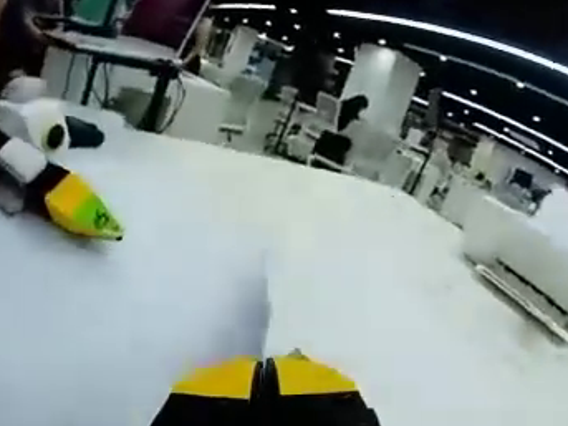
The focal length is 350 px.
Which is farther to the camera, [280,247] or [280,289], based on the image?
[280,247]

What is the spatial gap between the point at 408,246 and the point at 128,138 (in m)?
0.55

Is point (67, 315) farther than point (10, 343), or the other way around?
point (67, 315)

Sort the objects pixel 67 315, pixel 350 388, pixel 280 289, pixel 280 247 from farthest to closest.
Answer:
pixel 280 247 → pixel 280 289 → pixel 67 315 → pixel 350 388

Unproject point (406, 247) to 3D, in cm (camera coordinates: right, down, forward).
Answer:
(22.6, 6.5, 61.4)

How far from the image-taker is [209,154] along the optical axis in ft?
2.14

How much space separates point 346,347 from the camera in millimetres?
285

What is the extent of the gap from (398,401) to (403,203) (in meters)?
0.84

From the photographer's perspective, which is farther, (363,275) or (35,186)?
(363,275)

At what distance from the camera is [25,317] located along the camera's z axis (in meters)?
0.17

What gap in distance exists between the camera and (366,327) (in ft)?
1.07

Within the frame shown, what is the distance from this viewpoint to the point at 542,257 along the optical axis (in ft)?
1.89

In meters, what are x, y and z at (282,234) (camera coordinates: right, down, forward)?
(-0.002, 0.028, 0.451)

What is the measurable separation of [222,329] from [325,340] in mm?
90

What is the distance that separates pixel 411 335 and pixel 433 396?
0.09 meters

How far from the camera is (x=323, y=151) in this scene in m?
2.41

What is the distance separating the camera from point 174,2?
2.349 feet

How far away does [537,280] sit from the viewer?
1.974ft

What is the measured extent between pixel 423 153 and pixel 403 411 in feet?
11.99

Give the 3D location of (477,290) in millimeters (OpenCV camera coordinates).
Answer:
(355, 144, 557)

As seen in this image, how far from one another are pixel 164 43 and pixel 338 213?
549 millimetres

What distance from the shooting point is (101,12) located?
1.23m

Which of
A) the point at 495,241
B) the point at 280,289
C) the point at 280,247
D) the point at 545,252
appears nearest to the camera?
the point at 280,289
